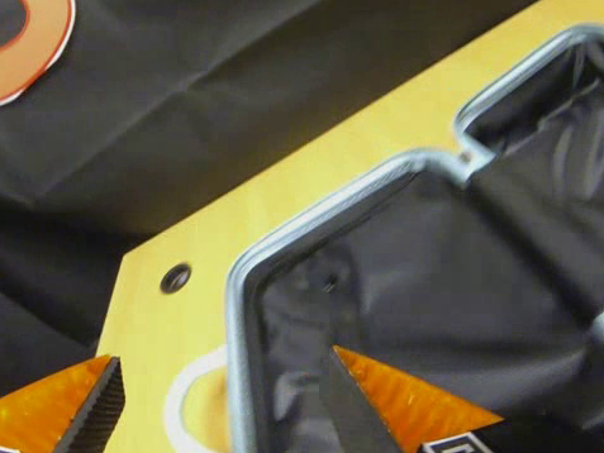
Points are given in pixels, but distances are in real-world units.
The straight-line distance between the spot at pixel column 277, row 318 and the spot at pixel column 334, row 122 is 0.321 m.
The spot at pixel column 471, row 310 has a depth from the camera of 0.241 m.
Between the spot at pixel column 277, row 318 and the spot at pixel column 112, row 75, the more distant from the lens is the spot at pixel column 112, row 75.
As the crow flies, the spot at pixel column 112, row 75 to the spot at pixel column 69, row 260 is 0.361 m.
